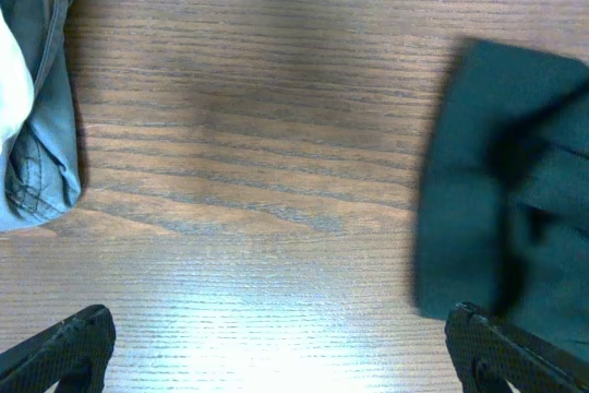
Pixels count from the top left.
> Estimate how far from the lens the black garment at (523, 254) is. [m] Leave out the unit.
0.232
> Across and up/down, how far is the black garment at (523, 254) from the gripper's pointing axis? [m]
right: 0.160 / down: 0.064
